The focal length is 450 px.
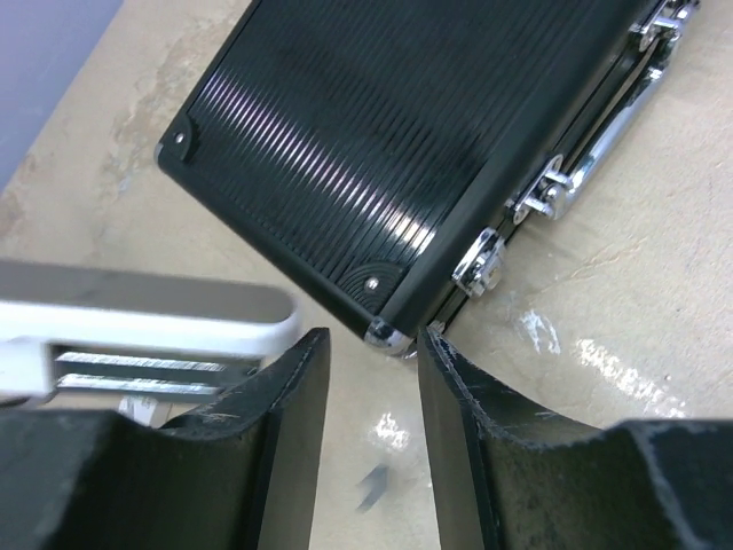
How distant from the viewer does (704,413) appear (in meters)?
0.19

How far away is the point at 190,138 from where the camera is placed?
25.9 cm

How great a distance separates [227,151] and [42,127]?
34.8cm

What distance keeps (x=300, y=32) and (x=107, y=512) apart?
265 millimetres

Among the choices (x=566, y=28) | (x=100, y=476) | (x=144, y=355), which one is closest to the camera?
(x=100, y=476)

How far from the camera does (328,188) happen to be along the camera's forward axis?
0.717ft

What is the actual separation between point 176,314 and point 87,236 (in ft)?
1.11

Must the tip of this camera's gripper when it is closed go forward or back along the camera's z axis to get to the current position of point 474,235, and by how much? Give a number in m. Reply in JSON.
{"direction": "forward", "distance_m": 0.041}

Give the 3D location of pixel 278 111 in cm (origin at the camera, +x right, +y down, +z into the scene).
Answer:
(-5.2, -9.2, 24.2)

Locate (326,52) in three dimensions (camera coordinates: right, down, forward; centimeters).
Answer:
(-2.6, -12.2, 23.8)

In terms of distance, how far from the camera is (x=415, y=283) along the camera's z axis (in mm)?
191

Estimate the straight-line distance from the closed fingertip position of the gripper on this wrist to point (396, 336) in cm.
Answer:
4.5

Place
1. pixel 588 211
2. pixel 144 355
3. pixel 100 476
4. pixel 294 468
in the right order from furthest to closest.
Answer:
1. pixel 588 211
2. pixel 144 355
3. pixel 294 468
4. pixel 100 476

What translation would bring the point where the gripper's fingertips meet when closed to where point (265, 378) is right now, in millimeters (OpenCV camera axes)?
(-22, 3, -52)

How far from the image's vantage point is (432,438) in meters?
0.11

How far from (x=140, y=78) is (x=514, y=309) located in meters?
0.38

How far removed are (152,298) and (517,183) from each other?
14.9 cm

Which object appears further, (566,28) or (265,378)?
(566,28)

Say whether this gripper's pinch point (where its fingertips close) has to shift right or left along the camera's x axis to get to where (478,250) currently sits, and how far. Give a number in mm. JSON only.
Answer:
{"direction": "right", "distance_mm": 45}

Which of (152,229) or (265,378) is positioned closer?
(265,378)

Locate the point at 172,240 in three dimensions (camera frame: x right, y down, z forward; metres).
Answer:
(-0.153, -0.032, 0.339)

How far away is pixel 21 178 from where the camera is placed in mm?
439

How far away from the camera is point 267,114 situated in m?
0.24

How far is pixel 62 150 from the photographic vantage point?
421 mm

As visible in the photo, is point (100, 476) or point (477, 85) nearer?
point (100, 476)

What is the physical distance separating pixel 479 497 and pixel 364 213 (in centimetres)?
15.9

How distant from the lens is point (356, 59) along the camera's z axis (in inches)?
9.02
